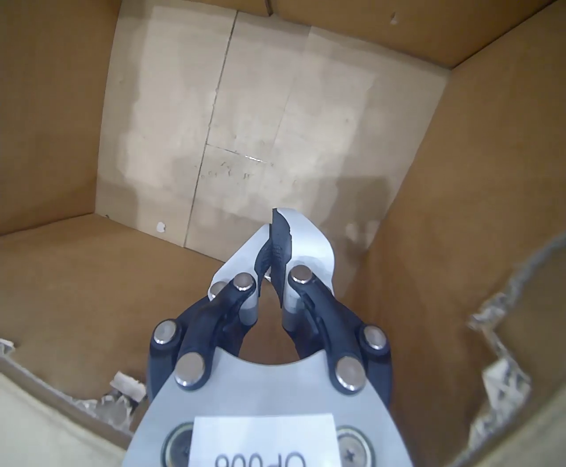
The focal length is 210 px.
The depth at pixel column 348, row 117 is 0.176 m.
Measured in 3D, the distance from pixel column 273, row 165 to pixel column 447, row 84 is 0.158 m.
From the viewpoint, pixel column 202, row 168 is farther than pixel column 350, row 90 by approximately 0.032 m.
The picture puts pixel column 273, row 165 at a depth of 0.192 m.
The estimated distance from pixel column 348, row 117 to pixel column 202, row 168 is 0.139 m.
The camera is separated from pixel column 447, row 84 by 0.156 m.
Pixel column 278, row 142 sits 0.186 m from the camera.
